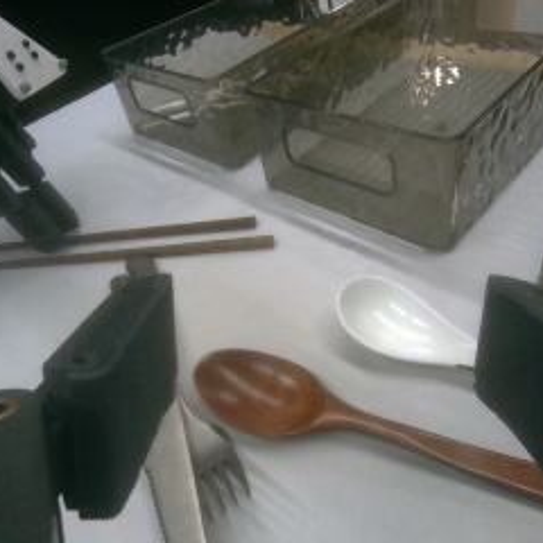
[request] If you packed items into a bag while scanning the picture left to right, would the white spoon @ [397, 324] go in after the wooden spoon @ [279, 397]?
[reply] yes
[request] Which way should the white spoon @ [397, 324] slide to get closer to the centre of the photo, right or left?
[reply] left
